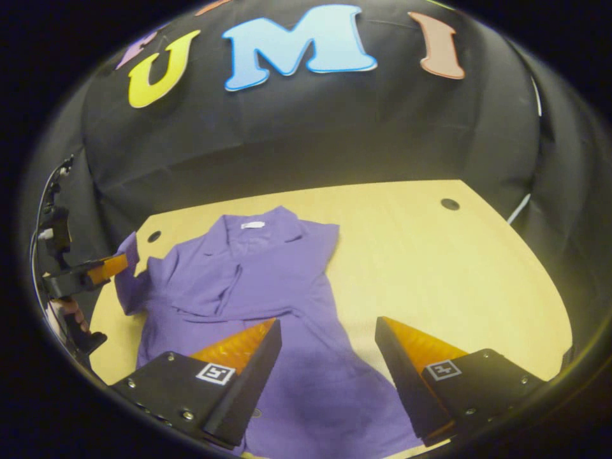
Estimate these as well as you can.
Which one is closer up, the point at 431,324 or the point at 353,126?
Between the point at 431,324 and the point at 353,126, the one more in the foreground is the point at 431,324.

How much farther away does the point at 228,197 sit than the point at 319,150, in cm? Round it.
The additional distance from the camera to the point at 228,197, beyond the point at 319,150, is 11 centimeters.

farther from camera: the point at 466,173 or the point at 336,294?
Comparing the point at 336,294 and the point at 466,173, the more distant object is the point at 466,173.

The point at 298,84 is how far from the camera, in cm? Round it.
In camera coordinates, the point at 298,84 has a depth of 38 centimeters.

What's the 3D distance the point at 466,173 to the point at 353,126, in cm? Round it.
The 3D distance between the point at 466,173 and the point at 353,126 comes to 44 centimeters.

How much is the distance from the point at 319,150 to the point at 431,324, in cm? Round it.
As the crow flies, the point at 319,150 to the point at 431,324 is 52 centimeters.

